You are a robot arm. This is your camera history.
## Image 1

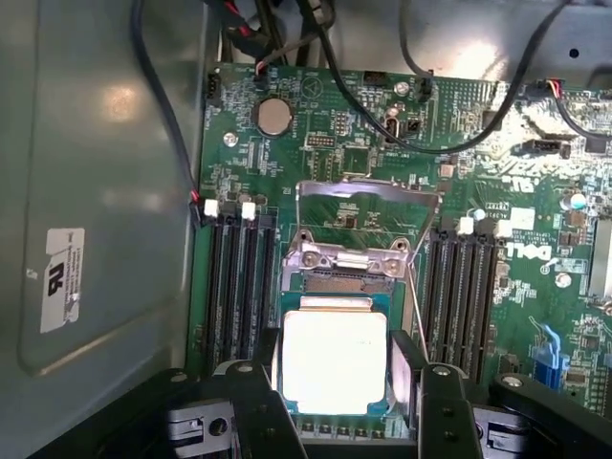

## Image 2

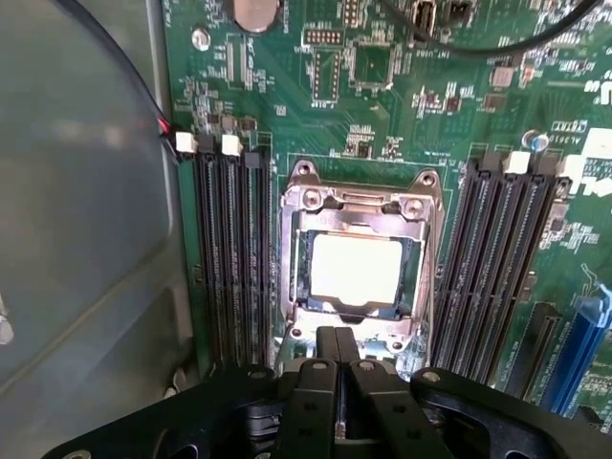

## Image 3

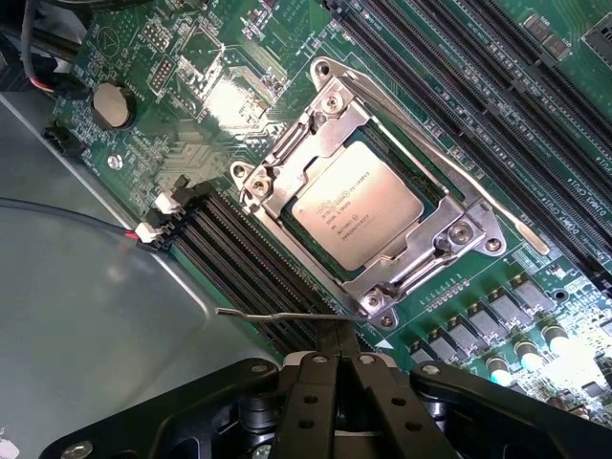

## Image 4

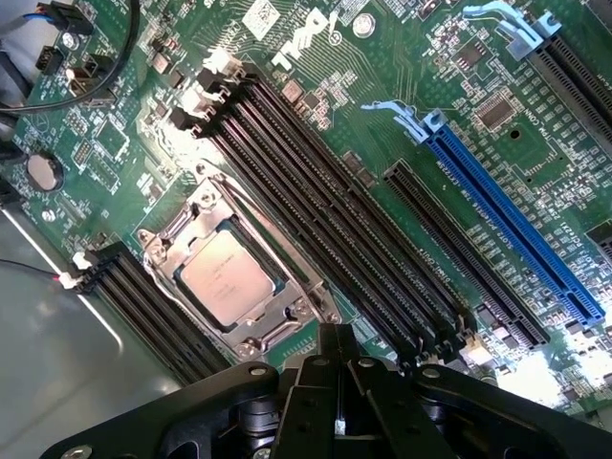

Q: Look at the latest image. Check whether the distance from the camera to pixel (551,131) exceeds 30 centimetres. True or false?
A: false
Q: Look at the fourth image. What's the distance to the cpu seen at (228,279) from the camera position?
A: 18.5 centimetres
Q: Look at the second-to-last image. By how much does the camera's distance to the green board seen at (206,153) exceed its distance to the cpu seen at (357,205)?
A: 2.3 centimetres
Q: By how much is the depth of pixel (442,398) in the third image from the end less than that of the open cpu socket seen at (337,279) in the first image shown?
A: 11.6 centimetres
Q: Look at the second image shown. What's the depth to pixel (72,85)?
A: 11.7 centimetres
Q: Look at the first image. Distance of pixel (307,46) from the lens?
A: 23.1 centimetres
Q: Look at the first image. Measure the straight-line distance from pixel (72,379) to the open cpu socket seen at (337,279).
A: 13.2 centimetres
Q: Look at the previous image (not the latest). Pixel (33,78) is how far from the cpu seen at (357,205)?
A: 14.7 centimetres
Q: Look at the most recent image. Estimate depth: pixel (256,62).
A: 15.5 centimetres
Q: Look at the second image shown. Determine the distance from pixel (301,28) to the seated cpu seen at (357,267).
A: 10.9 centimetres
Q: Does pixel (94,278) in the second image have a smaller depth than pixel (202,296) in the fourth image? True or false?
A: true
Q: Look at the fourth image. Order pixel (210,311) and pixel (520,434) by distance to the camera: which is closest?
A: pixel (520,434)
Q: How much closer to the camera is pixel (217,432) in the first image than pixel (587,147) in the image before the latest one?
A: 2.7 centimetres
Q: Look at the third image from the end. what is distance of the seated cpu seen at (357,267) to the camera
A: 18.4 centimetres
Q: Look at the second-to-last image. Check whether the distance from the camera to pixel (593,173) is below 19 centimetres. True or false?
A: true
